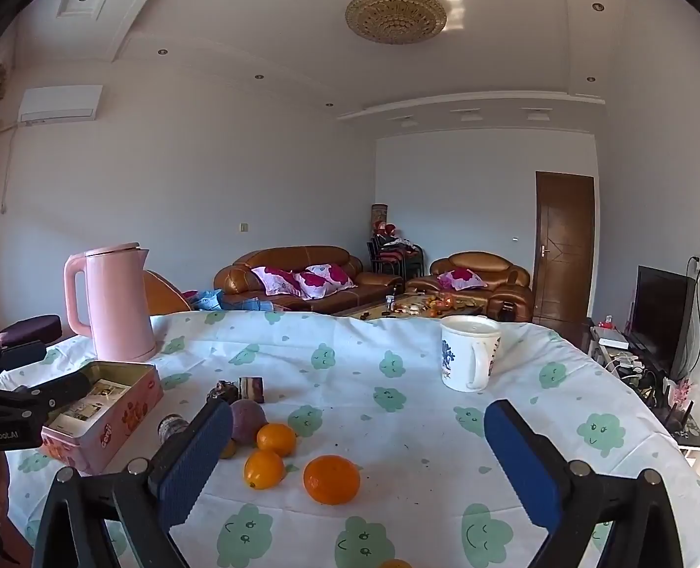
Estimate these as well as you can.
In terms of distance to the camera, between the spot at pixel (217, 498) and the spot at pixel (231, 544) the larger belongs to the spot at pixel (217, 498).
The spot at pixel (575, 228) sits 3.29 metres from the camera.
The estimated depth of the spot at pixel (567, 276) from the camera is 3.42 metres.
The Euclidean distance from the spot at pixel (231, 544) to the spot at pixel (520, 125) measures 4.82 metres.
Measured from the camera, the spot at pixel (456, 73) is 2.60 metres away.
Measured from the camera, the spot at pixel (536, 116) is 3.01 metres away.
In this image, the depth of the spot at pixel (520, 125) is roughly 3.42 metres.
